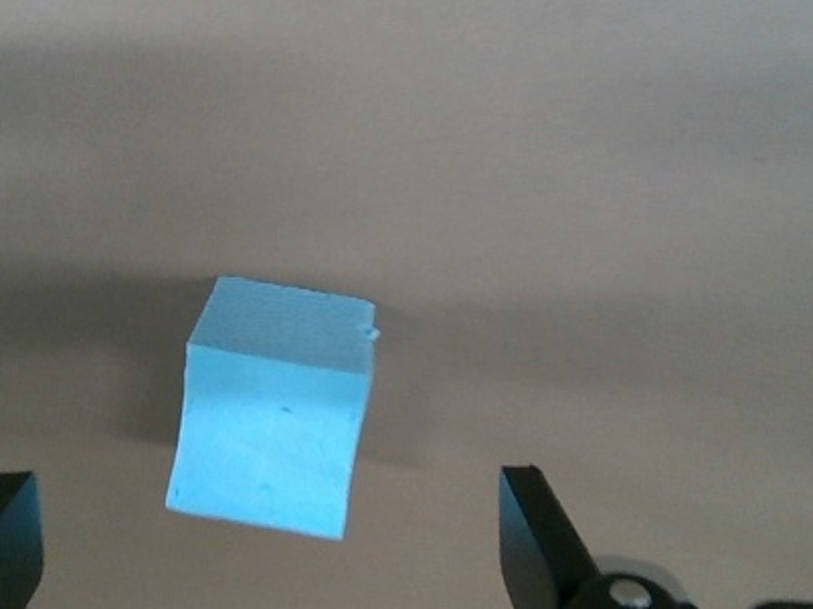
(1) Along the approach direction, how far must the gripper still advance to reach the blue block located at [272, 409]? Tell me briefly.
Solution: Looks like 6.6 cm.
